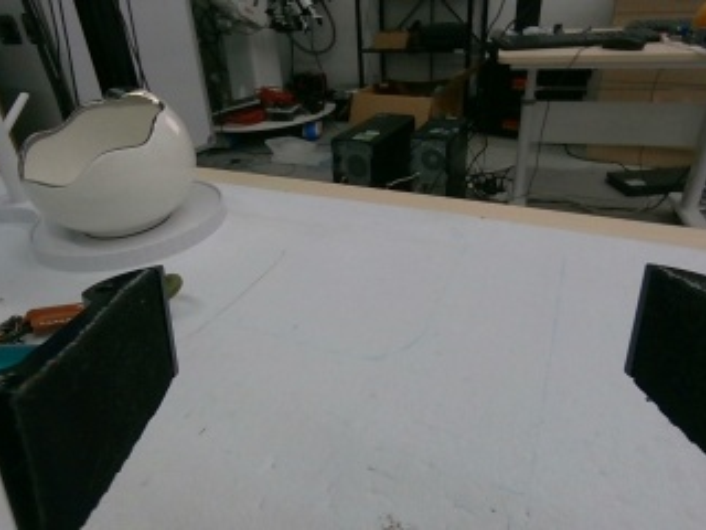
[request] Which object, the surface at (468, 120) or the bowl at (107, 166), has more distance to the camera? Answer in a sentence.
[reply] As for the surface at (468, 120) and the bowl at (107, 166), the farther away is the surface at (468, 120).
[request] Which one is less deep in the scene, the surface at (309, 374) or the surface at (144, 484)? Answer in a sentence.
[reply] Comparing the surface at (309, 374) with the surface at (144, 484), the nearer to the camera is the surface at (144, 484).
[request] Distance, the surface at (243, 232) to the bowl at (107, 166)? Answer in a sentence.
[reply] The surface at (243, 232) and the bowl at (107, 166) are 121 mm apart.
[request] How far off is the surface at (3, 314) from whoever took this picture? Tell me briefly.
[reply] The surface at (3, 314) is at a depth of 330 mm.
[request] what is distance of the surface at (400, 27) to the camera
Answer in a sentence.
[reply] Along the camera's viewing axis, the surface at (400, 27) is 3029 mm out.
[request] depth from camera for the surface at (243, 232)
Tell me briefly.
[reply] The depth of the surface at (243, 232) is 420 mm.
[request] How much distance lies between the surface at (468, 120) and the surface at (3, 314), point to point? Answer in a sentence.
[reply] The distance separating the surface at (468, 120) and the surface at (3, 314) is roughly 1813 mm.
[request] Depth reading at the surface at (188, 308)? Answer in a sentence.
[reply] From the viewpoint of this photo, the surface at (188, 308) is 325 mm away.
